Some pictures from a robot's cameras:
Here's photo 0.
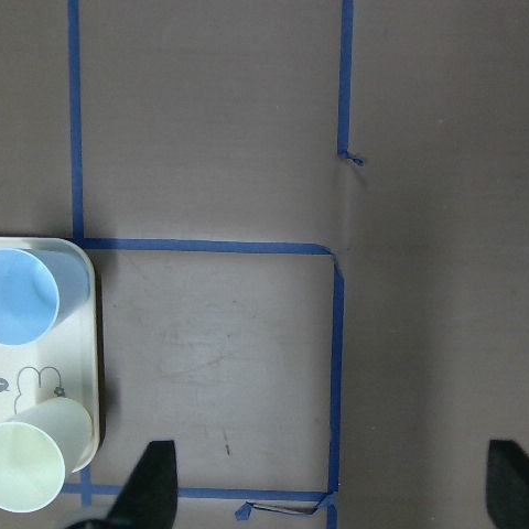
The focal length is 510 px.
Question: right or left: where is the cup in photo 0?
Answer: left

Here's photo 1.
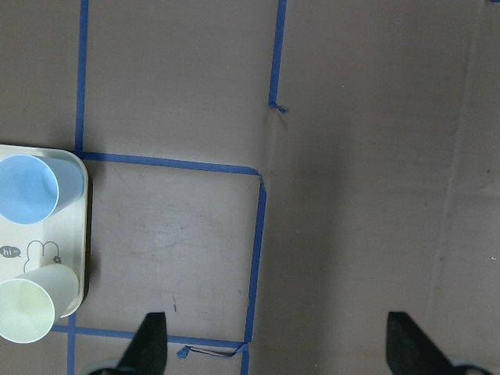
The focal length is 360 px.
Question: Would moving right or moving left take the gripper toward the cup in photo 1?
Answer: left

